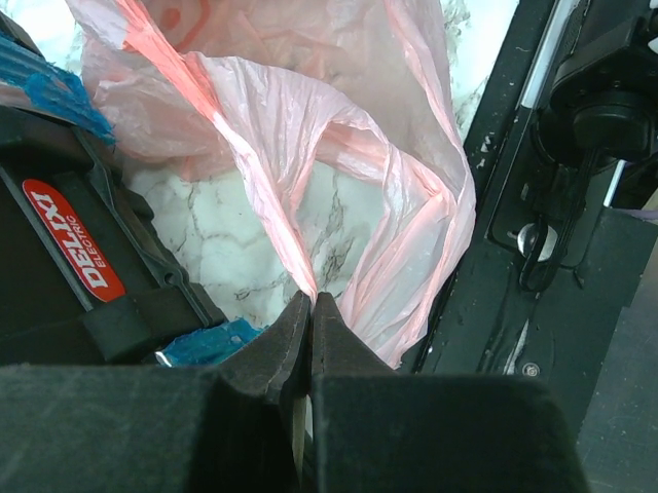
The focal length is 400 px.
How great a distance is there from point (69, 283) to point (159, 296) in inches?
1.58

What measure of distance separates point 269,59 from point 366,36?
0.267 feet

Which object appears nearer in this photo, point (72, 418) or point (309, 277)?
point (72, 418)

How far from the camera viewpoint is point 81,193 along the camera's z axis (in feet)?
0.739

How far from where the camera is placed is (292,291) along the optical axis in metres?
0.329

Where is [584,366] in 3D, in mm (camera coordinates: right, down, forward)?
(188, 85, 296)

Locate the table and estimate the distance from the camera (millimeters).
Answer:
(221, 240), 339 millimeters

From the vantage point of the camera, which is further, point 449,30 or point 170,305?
point 449,30

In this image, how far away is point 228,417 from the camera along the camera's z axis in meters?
0.042

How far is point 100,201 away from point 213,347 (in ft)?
0.359

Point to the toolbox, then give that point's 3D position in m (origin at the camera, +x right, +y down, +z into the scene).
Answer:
[62,237], at (-0.131, -0.007, 0.194)

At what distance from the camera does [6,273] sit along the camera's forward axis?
0.161 metres

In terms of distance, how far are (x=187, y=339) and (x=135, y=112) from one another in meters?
0.187

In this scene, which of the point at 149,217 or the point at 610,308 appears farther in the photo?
the point at 149,217

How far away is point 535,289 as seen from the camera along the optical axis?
0.979 ft

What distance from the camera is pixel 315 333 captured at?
0.103 metres

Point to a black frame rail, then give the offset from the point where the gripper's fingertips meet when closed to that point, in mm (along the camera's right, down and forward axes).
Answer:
(501, 128), offset (149, -122, 188)

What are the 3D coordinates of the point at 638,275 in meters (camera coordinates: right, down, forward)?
(0.229, 0.018, 0.297)

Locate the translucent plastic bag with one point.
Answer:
(339,154)

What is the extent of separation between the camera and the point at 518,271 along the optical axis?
30.9cm

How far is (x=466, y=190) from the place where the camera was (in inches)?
7.59
